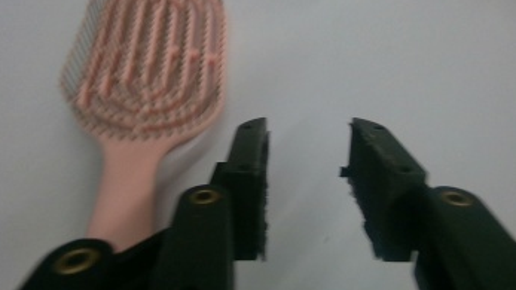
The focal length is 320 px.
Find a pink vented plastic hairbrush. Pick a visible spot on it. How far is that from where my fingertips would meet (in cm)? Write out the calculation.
Where the fingertips would meet: at (308, 146), depth ≈ 11.4 cm
Pink vented plastic hairbrush: at (143, 70), depth ≈ 16.3 cm
Ahead = object depth - fingertip depth = 16.3 - 11.4 = 4.9 cm
Right of the fingertips ≈ -7.9 cm
Down from the fingertips ≈ -3.5 cm
Distance = sqrt(ahead^2 + right^2 + down^2) = sqrt(4.9^2 + (-7.9)^2 + (-3.5)^2) = 9.9 cm
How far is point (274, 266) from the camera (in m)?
0.14
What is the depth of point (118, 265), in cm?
6.0
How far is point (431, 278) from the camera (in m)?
0.06
